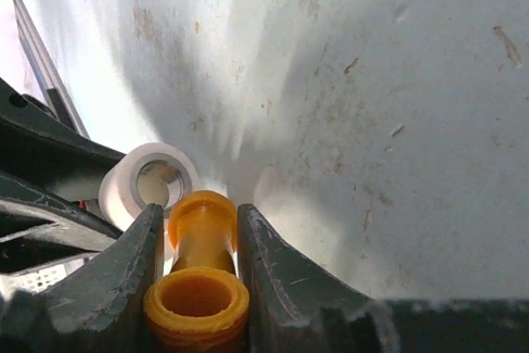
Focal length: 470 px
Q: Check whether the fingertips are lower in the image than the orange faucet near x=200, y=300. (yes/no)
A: no
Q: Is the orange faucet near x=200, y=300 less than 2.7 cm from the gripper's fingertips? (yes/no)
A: no
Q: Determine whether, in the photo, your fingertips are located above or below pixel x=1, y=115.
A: below
